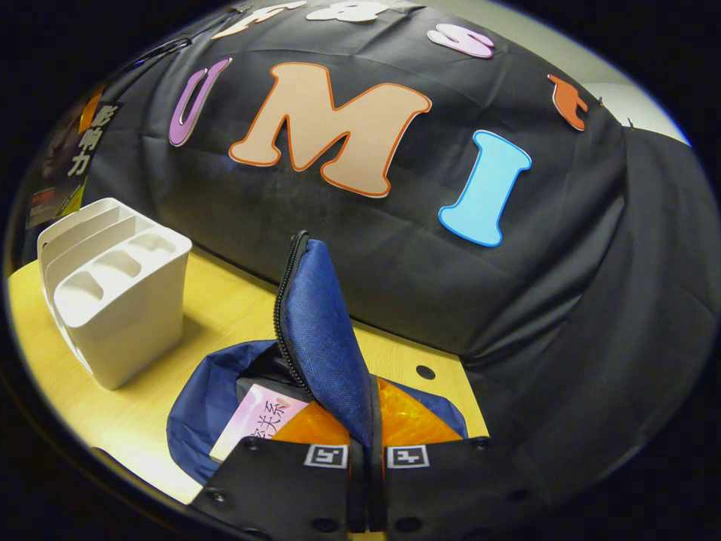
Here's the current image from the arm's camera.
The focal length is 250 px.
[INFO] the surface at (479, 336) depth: 60.2 cm
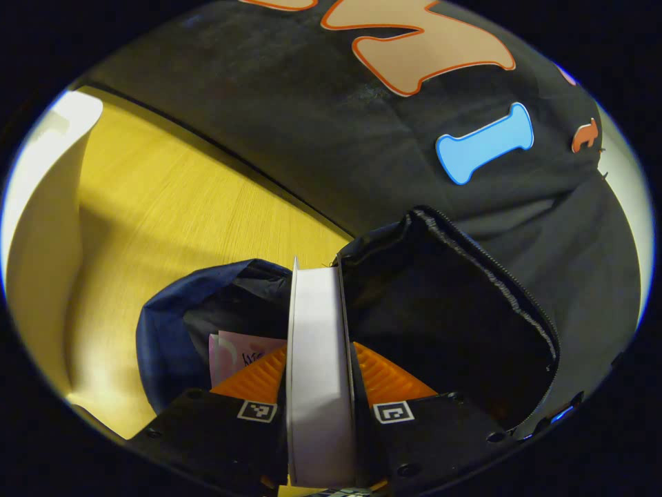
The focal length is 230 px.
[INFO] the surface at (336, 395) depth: 9.1 cm
